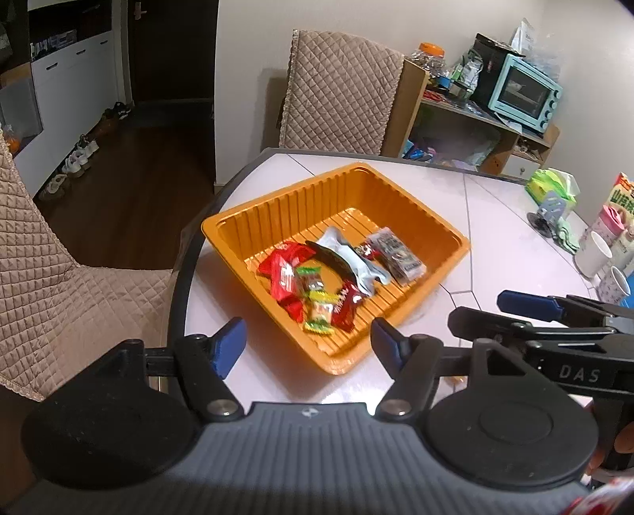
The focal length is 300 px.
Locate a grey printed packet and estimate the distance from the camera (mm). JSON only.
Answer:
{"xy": [396, 254], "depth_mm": 381}

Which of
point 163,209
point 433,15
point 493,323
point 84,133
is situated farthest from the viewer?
point 84,133

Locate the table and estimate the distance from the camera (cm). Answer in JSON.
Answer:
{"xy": [429, 188], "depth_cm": 56.6}

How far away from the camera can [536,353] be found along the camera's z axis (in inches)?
3.88

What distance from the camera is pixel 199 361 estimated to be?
80 mm

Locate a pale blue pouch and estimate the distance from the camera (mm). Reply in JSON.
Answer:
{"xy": [349, 258], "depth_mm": 361}

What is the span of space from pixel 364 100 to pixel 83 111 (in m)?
2.17

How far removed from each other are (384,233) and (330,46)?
87.4 centimetres

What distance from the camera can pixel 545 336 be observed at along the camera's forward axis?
10.7cm

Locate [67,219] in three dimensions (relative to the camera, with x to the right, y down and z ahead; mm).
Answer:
(-1415, -183, 1294)

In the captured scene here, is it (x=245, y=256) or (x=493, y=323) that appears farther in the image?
(x=245, y=256)

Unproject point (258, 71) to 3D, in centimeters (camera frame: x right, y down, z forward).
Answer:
(-22.8, -79.5, 113.1)

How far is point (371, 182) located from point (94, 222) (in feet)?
5.08

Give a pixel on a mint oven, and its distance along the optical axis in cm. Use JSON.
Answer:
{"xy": [523, 93], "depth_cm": 98.3}

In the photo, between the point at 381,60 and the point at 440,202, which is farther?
the point at 381,60

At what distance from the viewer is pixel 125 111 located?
7.055ft

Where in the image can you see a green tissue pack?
[553, 186]

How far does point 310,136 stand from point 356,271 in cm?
92.1

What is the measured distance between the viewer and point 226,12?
0.89m

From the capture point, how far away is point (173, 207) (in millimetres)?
1463

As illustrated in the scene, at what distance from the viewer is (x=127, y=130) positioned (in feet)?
6.62

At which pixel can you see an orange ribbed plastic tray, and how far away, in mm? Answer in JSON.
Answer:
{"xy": [444, 228], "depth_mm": 374}

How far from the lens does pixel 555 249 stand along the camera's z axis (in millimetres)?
520
